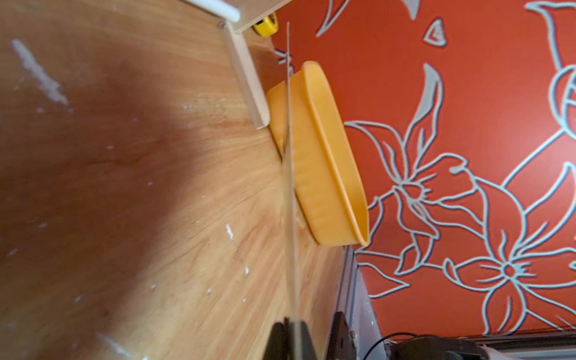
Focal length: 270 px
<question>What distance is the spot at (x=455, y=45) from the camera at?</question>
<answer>Roughly 45.5 centimeters</answer>
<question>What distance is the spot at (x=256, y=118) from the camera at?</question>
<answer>Roughly 30.7 centimeters</answer>
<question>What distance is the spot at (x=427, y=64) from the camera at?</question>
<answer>Roughly 47.4 centimeters</answer>
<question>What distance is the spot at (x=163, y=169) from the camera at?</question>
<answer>Roughly 17.2 centimeters</answer>
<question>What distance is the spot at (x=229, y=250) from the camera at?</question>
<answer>Roughly 21.0 centimeters</answer>
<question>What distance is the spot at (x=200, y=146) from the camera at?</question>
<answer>Roughly 21.1 centimeters</answer>
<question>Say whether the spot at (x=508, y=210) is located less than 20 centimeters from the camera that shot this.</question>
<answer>No</answer>
